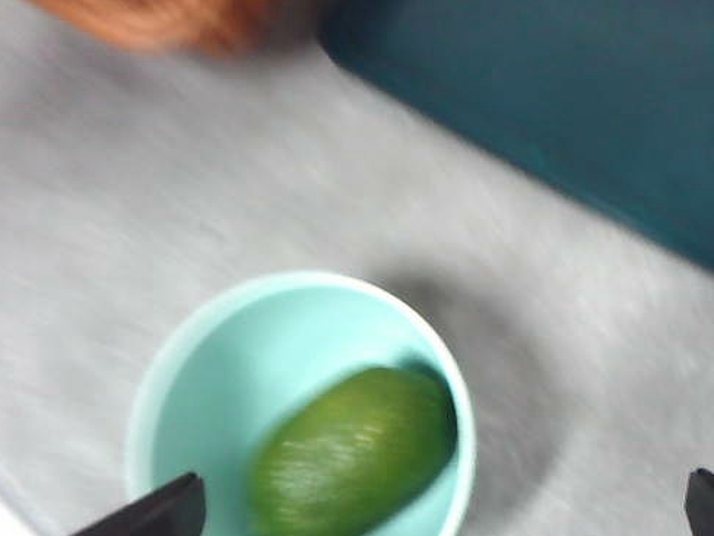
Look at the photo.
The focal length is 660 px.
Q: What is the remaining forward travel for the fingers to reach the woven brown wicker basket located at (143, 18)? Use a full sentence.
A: The approach depth from the fingertips to the woven brown wicker basket located at (143, 18) is about 18.9 centimetres.
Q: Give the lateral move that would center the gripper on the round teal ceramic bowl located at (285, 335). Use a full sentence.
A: The lateral move that lines the hand up with the round teal ceramic bowl located at (285, 335) is 6.4 centimetres left.
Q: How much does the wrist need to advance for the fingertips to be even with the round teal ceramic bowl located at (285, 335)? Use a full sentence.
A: The gripper's remaining advance to be level with the round teal ceramic bowl located at (285, 335) is 13.8 centimetres.
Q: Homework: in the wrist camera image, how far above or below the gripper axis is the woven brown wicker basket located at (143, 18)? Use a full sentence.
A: Measured in the wrist cam image, the woven brown wicker basket located at (143, 18)'s vertical distance from the end effector's aim line is 9.4 centimetres up.
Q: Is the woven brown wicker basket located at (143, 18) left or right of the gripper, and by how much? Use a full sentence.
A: Taken left-right from the claw, the woven brown wicker basket located at (143, 18) is located 12.1 centimetres left.
